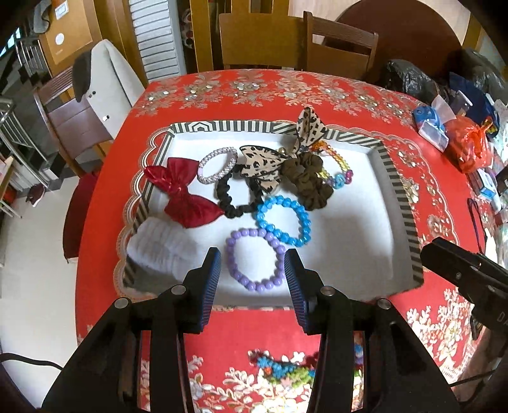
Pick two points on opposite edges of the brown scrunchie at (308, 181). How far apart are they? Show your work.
Physical span ≈ 6.8 cm
Edges: (295, 158), (326, 204)
Apparent span = sqrt((326 - 295)^2 + (204 - 158)^2) = 55 px
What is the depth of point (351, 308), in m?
0.064
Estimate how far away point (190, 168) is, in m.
0.240
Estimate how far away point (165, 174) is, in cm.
21.5
